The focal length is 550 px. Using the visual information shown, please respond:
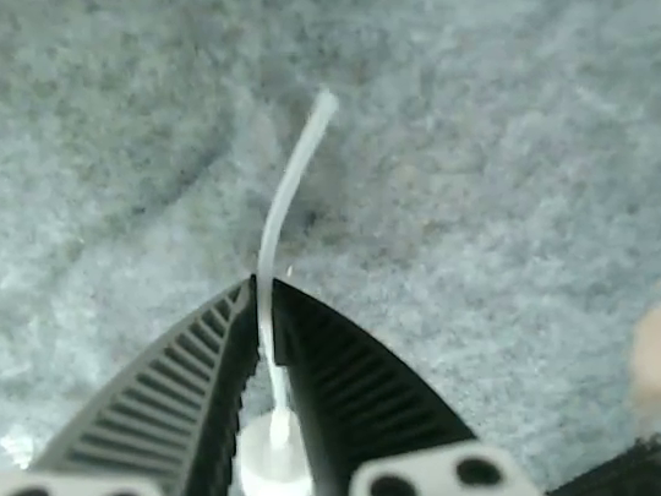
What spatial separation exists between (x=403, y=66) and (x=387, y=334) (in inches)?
2.77

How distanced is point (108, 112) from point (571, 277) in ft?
0.371

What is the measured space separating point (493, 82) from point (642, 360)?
0.096 metres

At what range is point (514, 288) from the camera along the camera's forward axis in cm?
13.9

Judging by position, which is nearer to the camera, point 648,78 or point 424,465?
point 424,465

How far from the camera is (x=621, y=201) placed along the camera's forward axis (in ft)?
0.412

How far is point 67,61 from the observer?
10.6 cm

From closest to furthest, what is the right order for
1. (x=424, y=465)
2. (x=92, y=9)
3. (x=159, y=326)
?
(x=424, y=465) < (x=92, y=9) < (x=159, y=326)

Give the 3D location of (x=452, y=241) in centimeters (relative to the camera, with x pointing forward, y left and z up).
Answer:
(13.0, -2.9, 0.1)

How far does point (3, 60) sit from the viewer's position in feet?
0.347

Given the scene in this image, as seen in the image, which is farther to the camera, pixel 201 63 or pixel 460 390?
pixel 460 390

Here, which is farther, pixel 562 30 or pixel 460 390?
pixel 460 390

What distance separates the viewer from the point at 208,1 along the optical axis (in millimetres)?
100

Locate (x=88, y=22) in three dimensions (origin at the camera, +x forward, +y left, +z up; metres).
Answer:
(0.102, 0.046, 0.042)

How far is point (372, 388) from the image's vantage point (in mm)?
95

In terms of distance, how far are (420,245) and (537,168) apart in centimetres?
3.1

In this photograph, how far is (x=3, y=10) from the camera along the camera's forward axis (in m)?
0.101

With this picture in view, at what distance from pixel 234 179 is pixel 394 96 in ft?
0.125

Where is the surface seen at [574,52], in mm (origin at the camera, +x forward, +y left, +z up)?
(106, -46, 37)

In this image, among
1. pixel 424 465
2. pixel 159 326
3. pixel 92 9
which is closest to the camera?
pixel 424 465

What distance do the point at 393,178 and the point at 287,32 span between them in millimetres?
38

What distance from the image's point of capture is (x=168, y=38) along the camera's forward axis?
10.4cm

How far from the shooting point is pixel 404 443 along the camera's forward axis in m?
0.085
